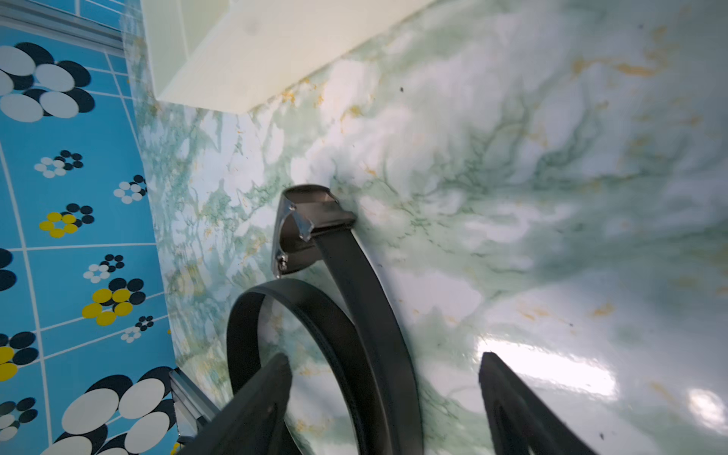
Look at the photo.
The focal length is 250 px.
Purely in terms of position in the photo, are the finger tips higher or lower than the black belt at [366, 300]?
Lower.
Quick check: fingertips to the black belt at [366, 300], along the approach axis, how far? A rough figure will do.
About 6 cm.
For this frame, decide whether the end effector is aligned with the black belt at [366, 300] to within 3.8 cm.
Yes
